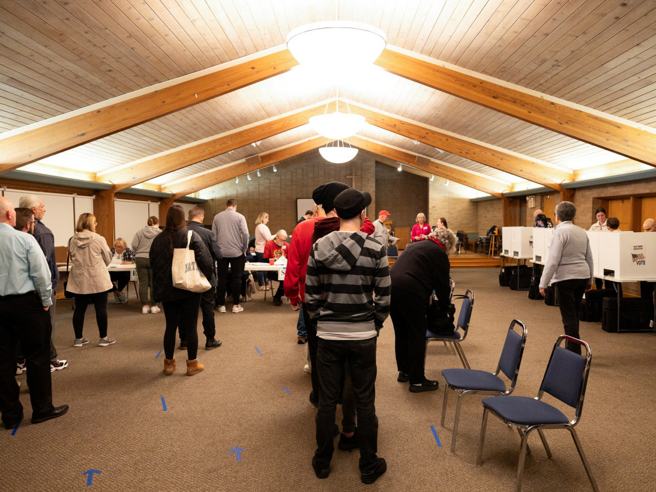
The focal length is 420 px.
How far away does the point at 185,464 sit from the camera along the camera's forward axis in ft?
8.18

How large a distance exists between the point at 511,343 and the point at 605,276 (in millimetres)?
3858

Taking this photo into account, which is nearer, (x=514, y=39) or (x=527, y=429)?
(x=527, y=429)

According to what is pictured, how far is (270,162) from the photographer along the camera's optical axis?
1324 cm

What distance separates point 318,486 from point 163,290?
83.1 inches

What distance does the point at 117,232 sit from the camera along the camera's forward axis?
426 inches

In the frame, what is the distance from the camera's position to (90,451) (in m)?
2.66

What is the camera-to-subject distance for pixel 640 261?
524 cm

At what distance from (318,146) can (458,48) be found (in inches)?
334

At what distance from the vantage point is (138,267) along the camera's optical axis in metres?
6.89

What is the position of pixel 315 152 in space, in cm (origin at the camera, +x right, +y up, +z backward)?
(-48, 362, -1621)

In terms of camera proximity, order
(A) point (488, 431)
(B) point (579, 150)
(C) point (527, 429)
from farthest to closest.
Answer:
(B) point (579, 150), (A) point (488, 431), (C) point (527, 429)

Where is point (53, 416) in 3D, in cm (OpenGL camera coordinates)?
(-201, -125, -313)

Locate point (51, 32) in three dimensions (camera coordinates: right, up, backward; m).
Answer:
(-2.60, 2.01, -4.06)

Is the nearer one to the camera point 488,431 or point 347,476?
point 347,476

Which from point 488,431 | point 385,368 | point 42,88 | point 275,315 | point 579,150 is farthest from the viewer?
point 579,150

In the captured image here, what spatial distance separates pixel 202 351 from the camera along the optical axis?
4.73 metres

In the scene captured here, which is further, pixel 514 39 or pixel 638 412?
pixel 514 39

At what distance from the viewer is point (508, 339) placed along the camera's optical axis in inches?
107

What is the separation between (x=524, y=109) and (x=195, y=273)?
5.13 meters

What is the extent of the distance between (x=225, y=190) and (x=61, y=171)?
26.6 feet

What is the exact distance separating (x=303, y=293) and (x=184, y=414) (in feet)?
4.28

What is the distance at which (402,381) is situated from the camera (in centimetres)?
367
